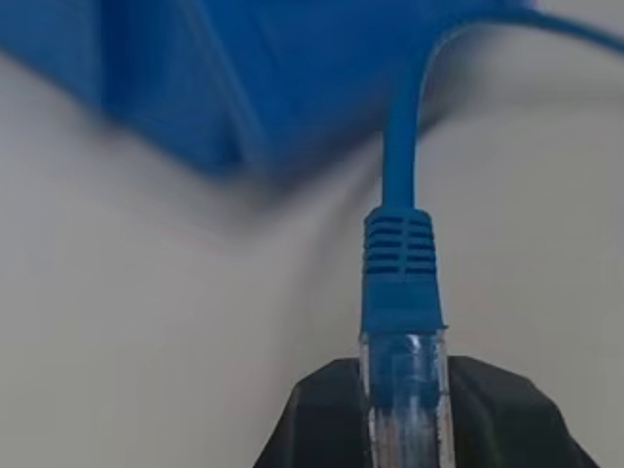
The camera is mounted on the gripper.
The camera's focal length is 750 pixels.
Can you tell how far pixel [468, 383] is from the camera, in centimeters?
8.4

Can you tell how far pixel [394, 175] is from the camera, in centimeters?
12.1

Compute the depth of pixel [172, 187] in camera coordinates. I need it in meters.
0.186

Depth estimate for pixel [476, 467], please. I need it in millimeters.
75

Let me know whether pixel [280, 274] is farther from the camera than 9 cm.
Yes

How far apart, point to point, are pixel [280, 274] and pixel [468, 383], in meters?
0.089

